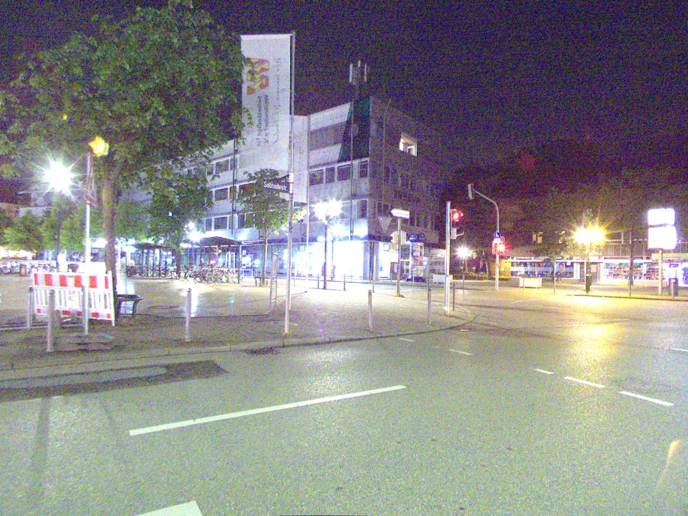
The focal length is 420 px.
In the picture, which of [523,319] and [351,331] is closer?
[351,331]

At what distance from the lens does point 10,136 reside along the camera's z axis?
7.68 meters

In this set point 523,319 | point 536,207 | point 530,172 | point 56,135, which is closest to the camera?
point 56,135

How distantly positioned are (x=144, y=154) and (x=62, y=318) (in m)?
3.82

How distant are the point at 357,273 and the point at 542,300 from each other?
22.6 m

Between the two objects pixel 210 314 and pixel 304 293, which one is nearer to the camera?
pixel 210 314

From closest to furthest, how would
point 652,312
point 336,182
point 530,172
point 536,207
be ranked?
point 652,312 → point 336,182 → point 536,207 → point 530,172

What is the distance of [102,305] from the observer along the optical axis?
28.0 feet

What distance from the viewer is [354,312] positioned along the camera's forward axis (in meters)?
12.1

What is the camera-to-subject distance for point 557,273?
52502 mm

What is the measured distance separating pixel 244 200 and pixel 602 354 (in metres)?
18.8

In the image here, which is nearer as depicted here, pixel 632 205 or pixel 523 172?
pixel 632 205

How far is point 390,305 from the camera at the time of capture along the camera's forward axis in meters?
14.1

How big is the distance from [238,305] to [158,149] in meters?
5.10

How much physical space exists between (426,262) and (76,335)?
43.7 m

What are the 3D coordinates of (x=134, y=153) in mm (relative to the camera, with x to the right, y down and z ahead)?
(-4949, -2359, 9790)

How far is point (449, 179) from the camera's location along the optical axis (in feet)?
237

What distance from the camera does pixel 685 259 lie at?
148 feet

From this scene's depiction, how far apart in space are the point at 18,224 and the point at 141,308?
206 ft

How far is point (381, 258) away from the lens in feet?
137

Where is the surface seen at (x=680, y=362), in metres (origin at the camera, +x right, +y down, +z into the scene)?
(5.18, 1.55, 6.76)

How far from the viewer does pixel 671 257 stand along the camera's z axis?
4620 centimetres

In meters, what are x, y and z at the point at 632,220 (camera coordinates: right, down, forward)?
(27.25, -3.42, 41.35)
